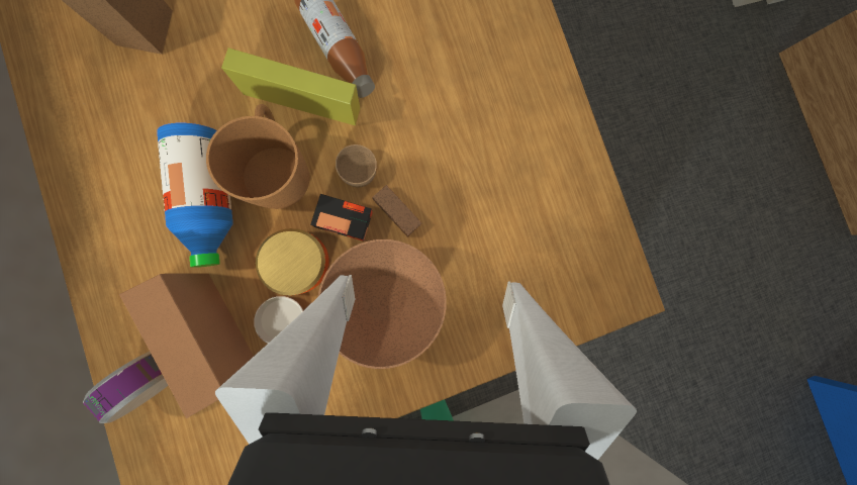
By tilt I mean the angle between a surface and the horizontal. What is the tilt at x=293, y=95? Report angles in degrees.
90
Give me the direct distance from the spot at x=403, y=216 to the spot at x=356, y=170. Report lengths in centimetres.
9.6
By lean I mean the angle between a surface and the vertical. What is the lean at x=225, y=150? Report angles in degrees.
3
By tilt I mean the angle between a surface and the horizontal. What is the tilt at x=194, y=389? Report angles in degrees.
0
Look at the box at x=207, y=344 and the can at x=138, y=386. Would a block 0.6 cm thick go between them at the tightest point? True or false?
True.
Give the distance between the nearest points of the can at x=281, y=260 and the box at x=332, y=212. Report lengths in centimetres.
1.0
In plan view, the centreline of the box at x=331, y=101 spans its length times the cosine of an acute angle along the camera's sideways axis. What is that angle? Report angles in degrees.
13
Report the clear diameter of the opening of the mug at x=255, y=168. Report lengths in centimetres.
9.4
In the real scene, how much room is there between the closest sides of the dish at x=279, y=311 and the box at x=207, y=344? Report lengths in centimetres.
2.2
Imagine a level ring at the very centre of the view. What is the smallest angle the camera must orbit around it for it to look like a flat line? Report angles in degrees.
81
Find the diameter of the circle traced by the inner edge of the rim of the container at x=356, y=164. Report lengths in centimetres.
5.2
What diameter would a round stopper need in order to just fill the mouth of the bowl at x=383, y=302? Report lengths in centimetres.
14.4
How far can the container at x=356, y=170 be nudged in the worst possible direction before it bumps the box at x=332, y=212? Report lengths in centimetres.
2.6
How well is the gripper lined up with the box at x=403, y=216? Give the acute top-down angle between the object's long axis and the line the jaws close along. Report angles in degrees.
44
